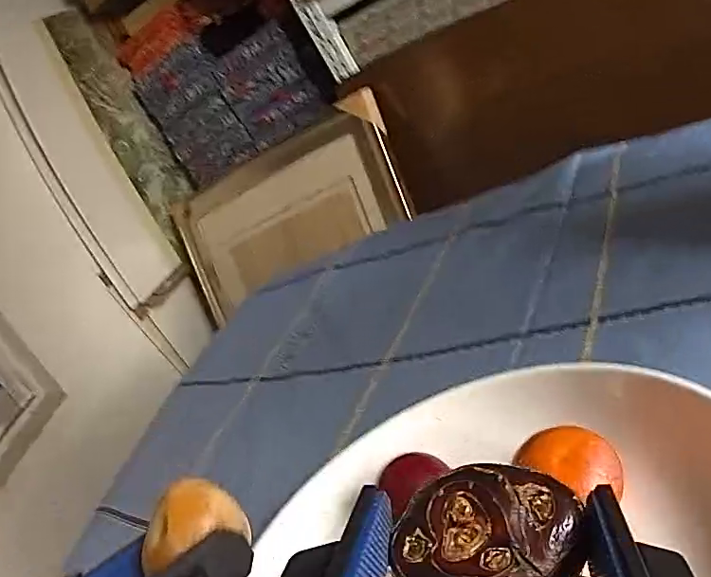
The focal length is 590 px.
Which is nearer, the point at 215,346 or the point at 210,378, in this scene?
the point at 210,378

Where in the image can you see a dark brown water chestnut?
(486, 562)

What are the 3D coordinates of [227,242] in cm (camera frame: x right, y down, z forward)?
(-32.7, -12.0, 146.3)

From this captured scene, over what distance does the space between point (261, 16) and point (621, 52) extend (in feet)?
3.009

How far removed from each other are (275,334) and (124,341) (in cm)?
98.0

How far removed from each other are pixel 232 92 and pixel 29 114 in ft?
1.776

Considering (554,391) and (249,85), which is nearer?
(554,391)

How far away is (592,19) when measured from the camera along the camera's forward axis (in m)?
0.926

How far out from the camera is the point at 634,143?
0.503 meters

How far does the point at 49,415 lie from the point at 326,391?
1073 mm

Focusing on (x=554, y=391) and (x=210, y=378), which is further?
(x=210, y=378)

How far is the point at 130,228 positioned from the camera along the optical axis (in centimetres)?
148.8

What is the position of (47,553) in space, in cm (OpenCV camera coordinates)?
(-73.6, 55.6, 109.9)

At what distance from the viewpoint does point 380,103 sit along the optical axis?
1192mm

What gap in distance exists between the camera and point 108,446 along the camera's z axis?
1.306 m

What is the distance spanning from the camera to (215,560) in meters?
0.160

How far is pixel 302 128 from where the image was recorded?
1.298 meters

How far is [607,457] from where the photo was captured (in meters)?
0.199
